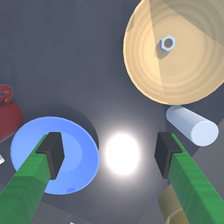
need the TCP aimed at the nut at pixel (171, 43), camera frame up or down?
up

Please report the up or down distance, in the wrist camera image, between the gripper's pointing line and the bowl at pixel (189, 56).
up by 4.2 cm

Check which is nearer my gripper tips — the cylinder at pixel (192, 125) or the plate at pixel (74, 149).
the cylinder

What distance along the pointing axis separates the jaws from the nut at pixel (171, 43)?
16.0 cm

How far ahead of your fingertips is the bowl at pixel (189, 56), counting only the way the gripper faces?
16.4 cm

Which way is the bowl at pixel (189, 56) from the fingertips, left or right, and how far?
right by 12.1 cm

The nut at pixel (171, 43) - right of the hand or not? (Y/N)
Y

